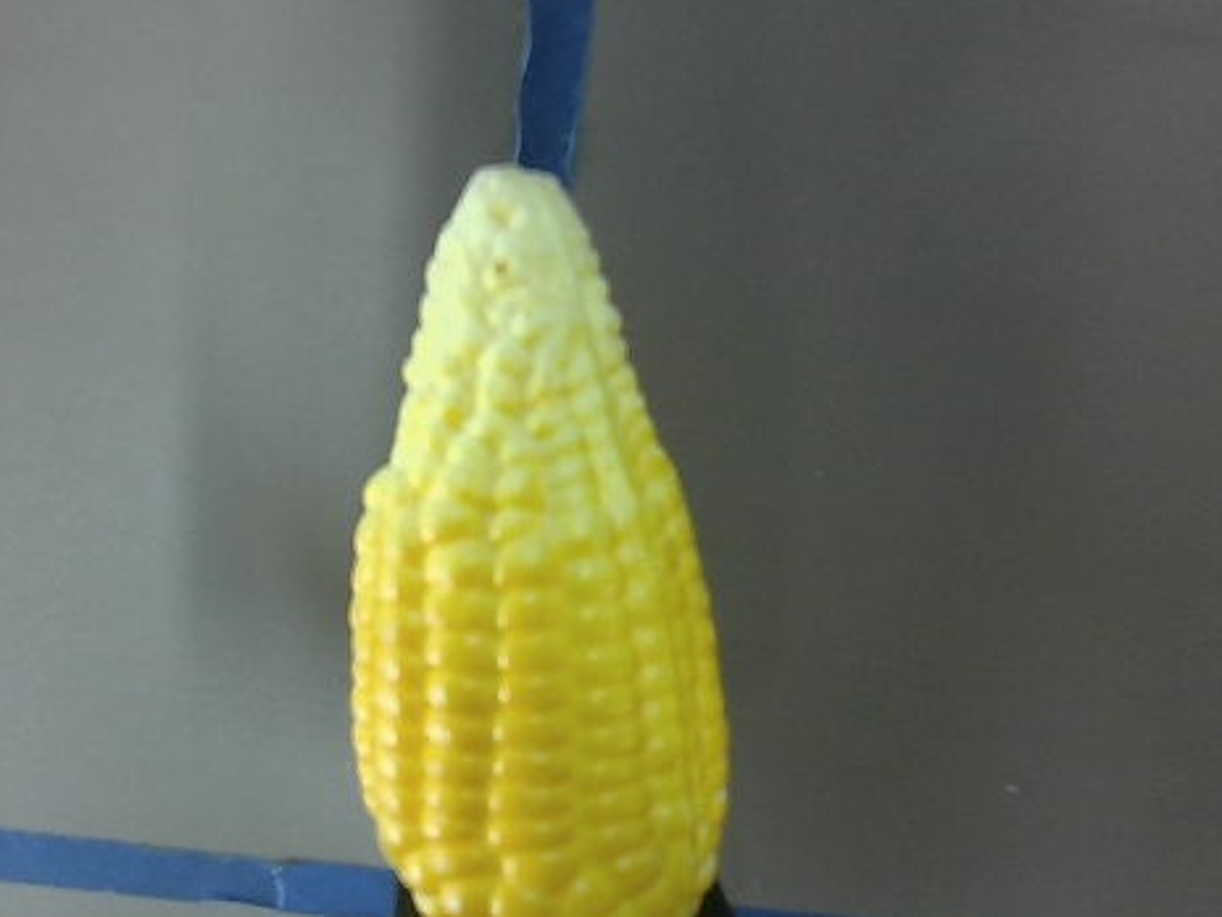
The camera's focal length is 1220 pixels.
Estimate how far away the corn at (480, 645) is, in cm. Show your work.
Physical size ~ 3.9 cm
Endpoints: (354, 648), (712, 640)
Apparent size = sqrt((712 - 354)**2 + (648 - 640)**2) = 358 px
Distance = focal length * physical size / apparent size = 1220 * 3.9 / 358 = 13.3 cm
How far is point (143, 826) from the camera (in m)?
0.22
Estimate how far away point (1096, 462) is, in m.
0.20
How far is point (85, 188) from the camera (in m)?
0.20
